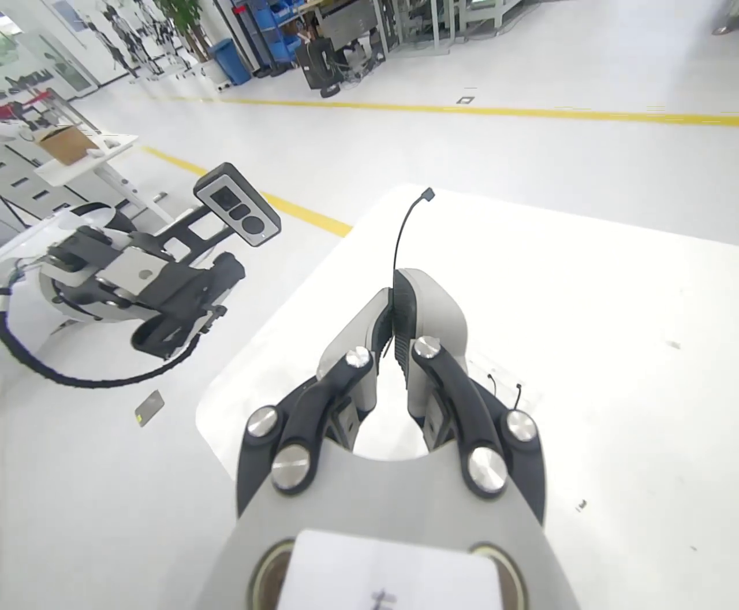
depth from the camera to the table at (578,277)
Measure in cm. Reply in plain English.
The table at (578,277) has a depth from the camera of 37.1 centimeters.
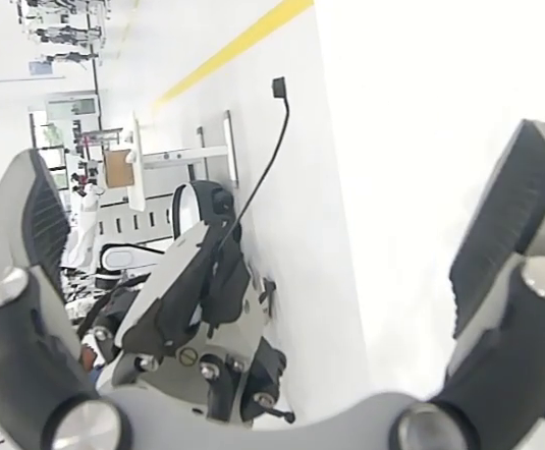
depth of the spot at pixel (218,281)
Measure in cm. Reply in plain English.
The spot at pixel (218,281) has a depth from the camera of 17.6 centimeters.
